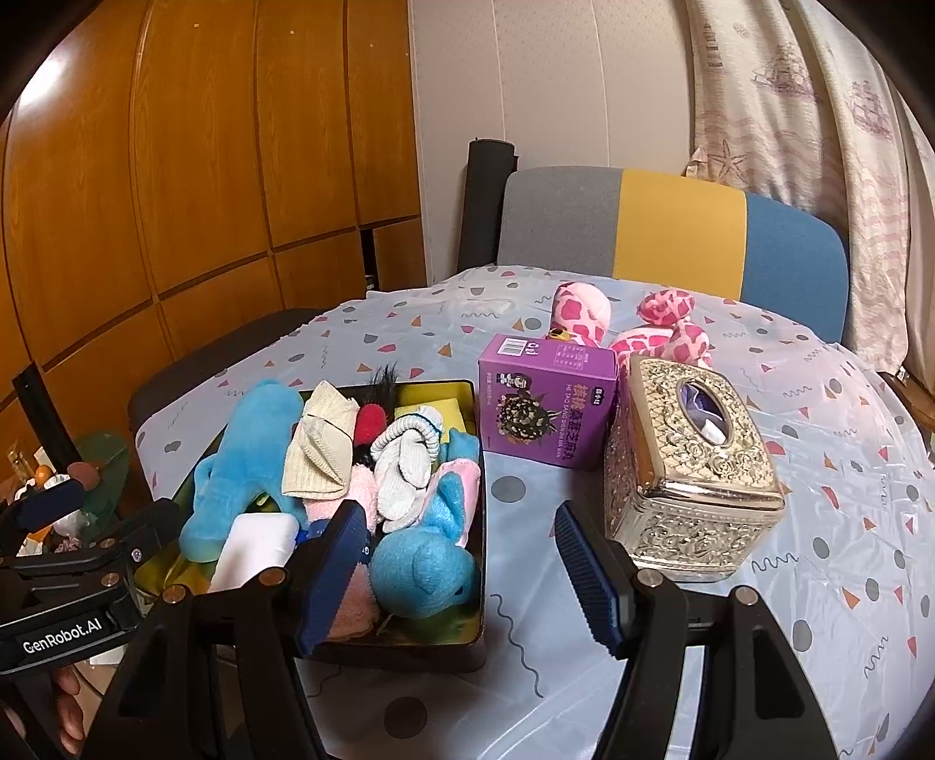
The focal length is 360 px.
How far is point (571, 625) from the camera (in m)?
0.201
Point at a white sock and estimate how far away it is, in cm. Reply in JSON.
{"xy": [404, 468], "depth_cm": 24.9}
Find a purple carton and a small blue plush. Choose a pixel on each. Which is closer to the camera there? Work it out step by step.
Purple carton: pixel (544, 404), depth ≈ 29.9 cm
Small blue plush: pixel (421, 562), depth ≈ 18.1 cm
Depths: 18.1 < 29.9
Answer: small blue plush
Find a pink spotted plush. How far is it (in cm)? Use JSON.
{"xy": [585, 316], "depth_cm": 36.4}
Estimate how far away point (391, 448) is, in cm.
26.3
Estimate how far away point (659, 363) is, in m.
0.279
